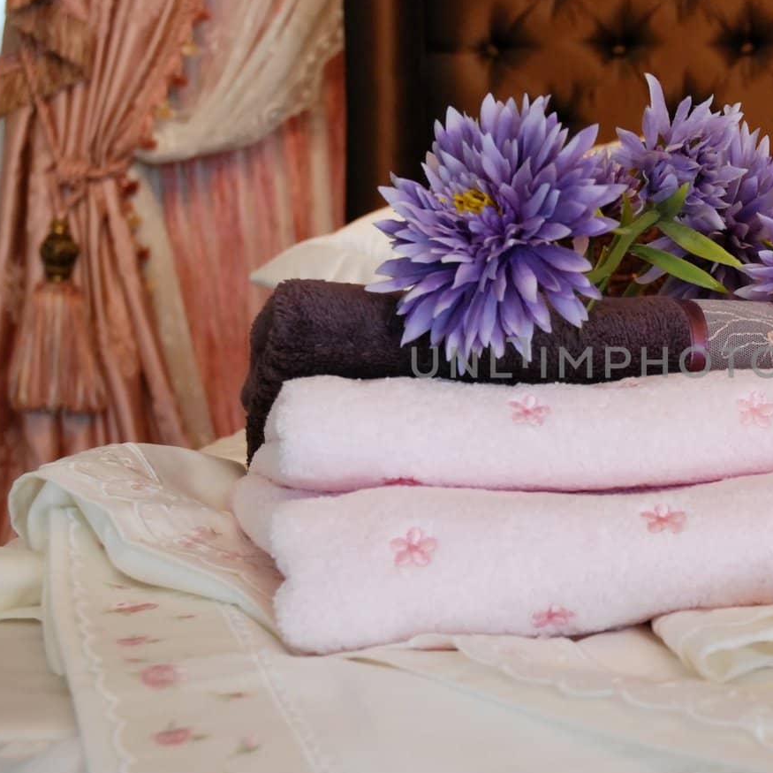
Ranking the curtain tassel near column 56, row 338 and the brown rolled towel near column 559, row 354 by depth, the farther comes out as the curtain tassel.
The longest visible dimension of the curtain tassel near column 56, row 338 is 21.9 centimetres.
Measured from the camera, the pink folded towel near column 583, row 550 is 84.6 centimetres away.
